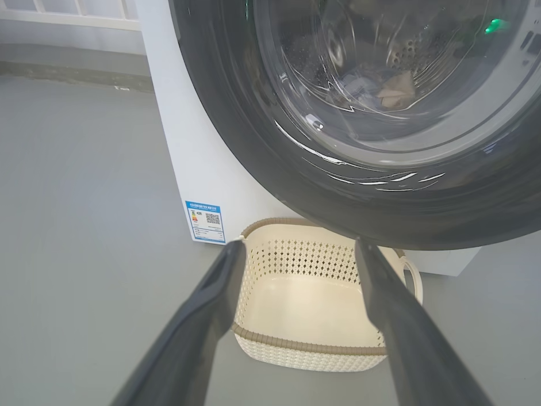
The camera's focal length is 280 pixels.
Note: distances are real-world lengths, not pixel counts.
The spot at pixel (487, 383) and the spot at pixel (237, 169) sit about 531 mm from each other.
The spot at pixel (190, 159) and the spot at pixel (10, 154) sit about 672 mm from each other.
The spot at pixel (142, 70) and the spot at pixel (90, 165) sit about 468 mm from each other.
The z-distance from the camera to the spot at pixel (116, 305) is 528 mm.
The camera sees the spot at pixel (190, 159) at a depth of 473 mm.
In this photo, of the spot at pixel (90, 165) and the spot at pixel (487, 383), the one closer to the camera is the spot at pixel (487, 383).
